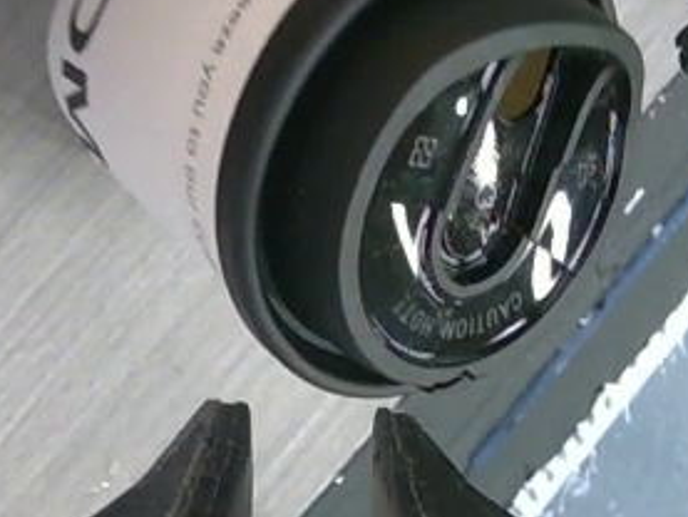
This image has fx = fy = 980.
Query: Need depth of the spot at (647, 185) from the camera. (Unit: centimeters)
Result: 41.2 cm
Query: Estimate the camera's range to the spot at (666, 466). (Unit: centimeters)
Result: 51.3 cm
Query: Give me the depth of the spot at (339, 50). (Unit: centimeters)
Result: 14.8 cm
